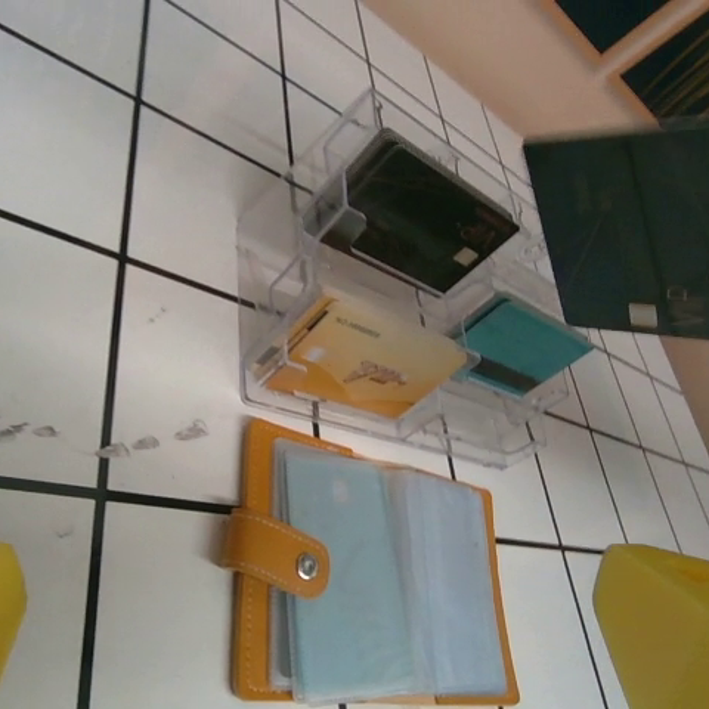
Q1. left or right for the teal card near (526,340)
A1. right

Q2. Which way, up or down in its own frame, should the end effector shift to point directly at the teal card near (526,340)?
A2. down

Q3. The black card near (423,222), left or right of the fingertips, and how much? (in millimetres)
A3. right: 50 millimetres

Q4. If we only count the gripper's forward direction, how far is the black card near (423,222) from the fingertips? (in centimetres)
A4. 18.6 centimetres

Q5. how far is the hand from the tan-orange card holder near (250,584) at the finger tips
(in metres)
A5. 0.128 metres

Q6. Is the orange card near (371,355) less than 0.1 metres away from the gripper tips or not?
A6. no

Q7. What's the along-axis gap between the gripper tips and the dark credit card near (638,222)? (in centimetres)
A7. 10.6 centimetres

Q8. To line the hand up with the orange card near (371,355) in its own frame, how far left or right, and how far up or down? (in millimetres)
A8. right: 29 millimetres and down: 42 millimetres

